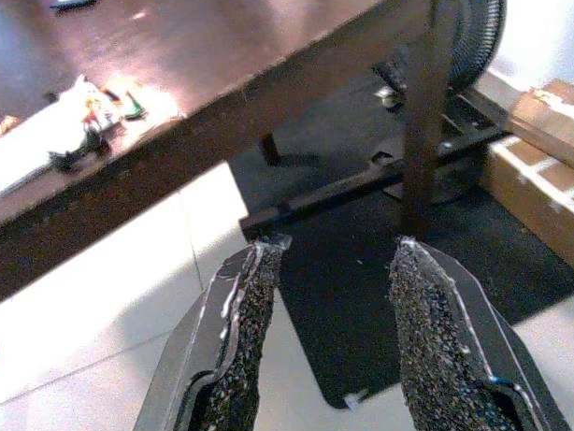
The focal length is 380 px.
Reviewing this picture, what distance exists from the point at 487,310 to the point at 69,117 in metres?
0.387

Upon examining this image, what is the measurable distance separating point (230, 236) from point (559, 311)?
2.681 feet

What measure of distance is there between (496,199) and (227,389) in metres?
1.082

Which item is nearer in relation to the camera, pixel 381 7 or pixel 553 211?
pixel 381 7

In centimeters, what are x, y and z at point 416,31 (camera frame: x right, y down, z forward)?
(14.9, -21.2, 43.0)

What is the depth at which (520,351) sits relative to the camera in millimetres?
65

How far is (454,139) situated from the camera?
3.263 feet

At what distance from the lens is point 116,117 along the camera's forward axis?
34.1cm

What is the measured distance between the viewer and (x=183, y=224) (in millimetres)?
1165

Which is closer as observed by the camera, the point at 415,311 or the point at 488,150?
the point at 415,311

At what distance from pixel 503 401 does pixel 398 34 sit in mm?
432

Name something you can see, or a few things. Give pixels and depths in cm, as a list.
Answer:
- cardboard box (541,165): 86.3 cm

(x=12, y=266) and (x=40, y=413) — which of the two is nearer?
(x=12, y=266)

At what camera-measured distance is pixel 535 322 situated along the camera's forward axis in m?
0.791

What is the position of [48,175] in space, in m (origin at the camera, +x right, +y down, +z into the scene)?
(-0.197, -0.033, 0.314)

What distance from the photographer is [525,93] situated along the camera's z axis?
907 millimetres

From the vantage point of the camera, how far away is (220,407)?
65mm

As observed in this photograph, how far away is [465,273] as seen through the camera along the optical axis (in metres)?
0.081
